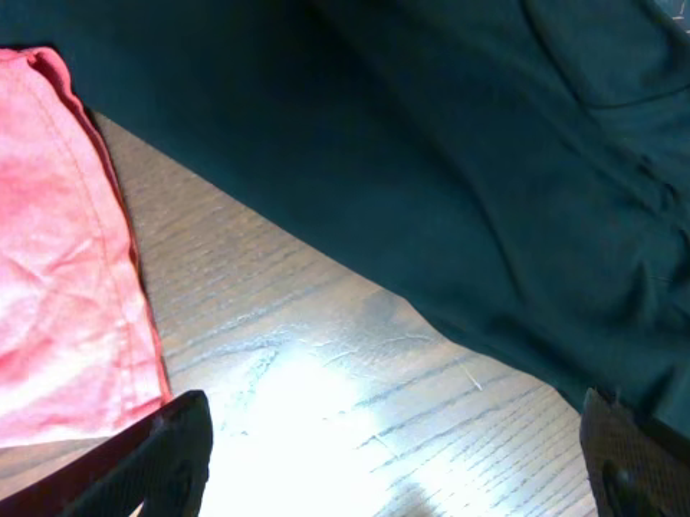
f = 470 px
Input: How far off is the red fabric at (49, 371) from whoever took this picture?
Output: 23.5 cm
Input: How far off is the black garment at (503, 148) from whoever took this picture?
Output: 26.0 cm
Input: how far is the red fabric at (49, 371) off the gripper centerline, left or right?
Output: 17.5 cm left
Input: how far up or down should you move the gripper, in its own frame, to line up on the black garment at (503, 148)?
Output: 1.8 cm up
Input: Please report the left/right offset of the black garment at (503, 148) from the gripper.
Output: 6.1 cm right
